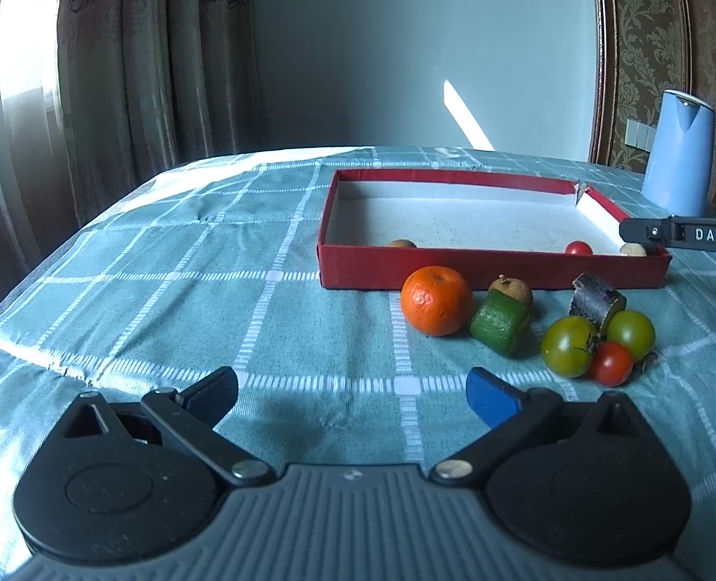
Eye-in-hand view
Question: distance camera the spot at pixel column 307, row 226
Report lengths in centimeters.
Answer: 34

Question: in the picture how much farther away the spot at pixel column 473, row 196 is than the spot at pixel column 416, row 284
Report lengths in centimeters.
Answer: 18

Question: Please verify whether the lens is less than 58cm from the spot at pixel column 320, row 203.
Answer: Yes.

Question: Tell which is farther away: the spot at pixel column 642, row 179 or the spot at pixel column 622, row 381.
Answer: spot at pixel column 642, row 179

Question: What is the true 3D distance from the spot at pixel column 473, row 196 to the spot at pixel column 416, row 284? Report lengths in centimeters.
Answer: 24

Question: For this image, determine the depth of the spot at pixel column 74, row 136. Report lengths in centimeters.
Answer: 54

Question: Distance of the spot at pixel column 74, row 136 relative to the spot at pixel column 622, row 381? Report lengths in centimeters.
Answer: 98

